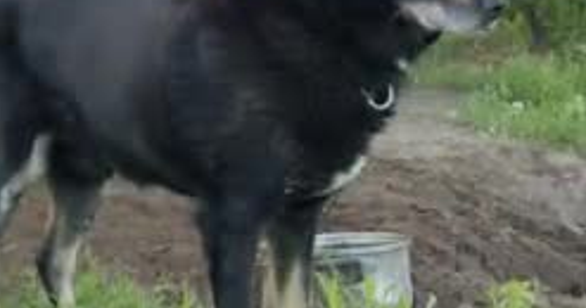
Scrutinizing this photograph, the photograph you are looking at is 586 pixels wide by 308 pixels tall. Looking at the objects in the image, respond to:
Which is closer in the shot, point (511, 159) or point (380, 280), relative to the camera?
point (380, 280)

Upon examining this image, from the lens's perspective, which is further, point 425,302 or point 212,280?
point 425,302

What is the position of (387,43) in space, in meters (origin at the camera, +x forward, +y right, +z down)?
(4.47, 0.24, -0.28)

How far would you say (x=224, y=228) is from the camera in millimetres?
4404

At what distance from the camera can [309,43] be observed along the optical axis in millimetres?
4432

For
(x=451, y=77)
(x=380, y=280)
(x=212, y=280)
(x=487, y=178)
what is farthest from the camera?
(x=451, y=77)

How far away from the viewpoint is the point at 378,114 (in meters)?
4.48

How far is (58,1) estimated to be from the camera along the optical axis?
4.95 m

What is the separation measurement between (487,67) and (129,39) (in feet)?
15.2

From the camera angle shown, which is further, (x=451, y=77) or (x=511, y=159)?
(x=451, y=77)

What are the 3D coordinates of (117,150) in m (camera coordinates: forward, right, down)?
(4.77, -0.47, -0.01)

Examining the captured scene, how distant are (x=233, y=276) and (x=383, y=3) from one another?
773 millimetres

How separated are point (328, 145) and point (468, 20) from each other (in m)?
0.47

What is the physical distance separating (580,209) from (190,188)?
255cm

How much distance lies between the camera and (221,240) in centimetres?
440

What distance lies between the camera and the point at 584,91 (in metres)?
8.35

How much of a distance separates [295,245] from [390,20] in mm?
678

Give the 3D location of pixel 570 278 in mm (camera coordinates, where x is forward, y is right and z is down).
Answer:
(6224, 969, 434)

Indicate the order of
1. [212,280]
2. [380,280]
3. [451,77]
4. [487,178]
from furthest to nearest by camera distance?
[451,77] → [487,178] → [380,280] → [212,280]

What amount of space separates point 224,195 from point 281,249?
0.37m

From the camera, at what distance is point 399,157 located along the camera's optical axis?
23.6 feet

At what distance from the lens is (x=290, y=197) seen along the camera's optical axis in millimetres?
4500

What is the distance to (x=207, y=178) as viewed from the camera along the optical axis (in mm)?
4474
